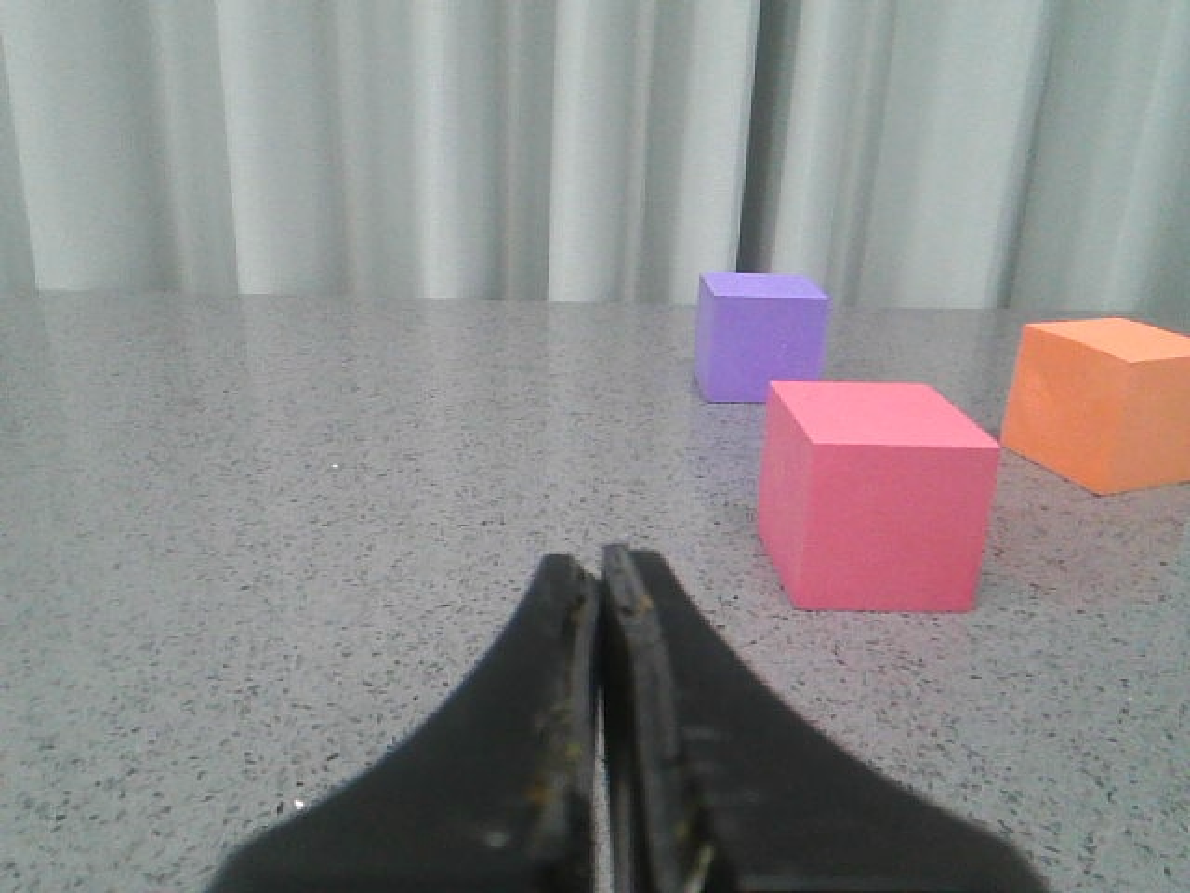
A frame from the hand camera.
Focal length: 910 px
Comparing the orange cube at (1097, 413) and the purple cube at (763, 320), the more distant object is the purple cube.
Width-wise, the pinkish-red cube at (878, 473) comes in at 8.1 centimeters.
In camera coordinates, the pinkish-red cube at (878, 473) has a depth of 28.9 centimeters.
